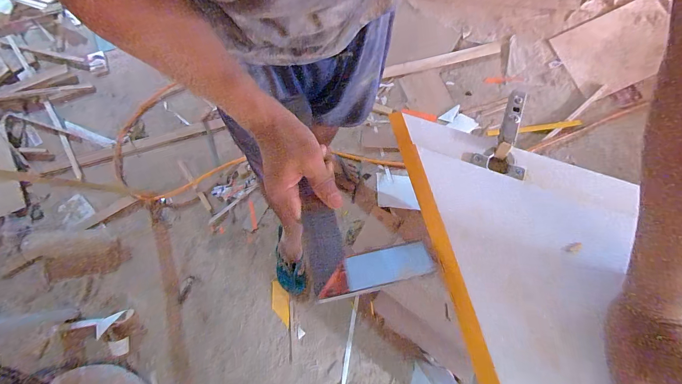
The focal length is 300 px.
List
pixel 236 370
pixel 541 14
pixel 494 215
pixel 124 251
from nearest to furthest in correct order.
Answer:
pixel 494 215 < pixel 236 370 < pixel 124 251 < pixel 541 14

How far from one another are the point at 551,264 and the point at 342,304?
91.0 cm

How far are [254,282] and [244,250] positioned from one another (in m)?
0.123

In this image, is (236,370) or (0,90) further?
(0,90)

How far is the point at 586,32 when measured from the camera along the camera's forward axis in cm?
136.6

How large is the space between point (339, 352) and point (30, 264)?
1176 mm

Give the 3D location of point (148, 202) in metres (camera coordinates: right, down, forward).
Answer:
(-0.757, 0.041, 1.188)

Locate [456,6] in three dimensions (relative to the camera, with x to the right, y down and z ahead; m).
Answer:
(0.551, -0.882, 1.434)

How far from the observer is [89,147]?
50.03 inches

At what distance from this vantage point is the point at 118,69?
1.328 meters

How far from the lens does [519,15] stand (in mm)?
1373

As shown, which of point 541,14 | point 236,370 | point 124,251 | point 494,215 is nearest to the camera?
point 494,215

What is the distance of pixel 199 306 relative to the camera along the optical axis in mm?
1108

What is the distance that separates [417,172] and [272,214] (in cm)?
90.9

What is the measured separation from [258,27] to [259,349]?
3.393 feet

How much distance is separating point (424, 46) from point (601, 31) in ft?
2.619

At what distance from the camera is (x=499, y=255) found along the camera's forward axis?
31.1 cm

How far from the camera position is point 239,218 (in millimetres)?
1182

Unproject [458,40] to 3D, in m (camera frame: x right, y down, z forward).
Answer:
(0.541, -0.699, 1.392)

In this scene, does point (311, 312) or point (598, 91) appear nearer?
point (311, 312)

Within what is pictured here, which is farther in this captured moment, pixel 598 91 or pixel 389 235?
pixel 598 91

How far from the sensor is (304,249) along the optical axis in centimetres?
111.5

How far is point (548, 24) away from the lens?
1.329 m
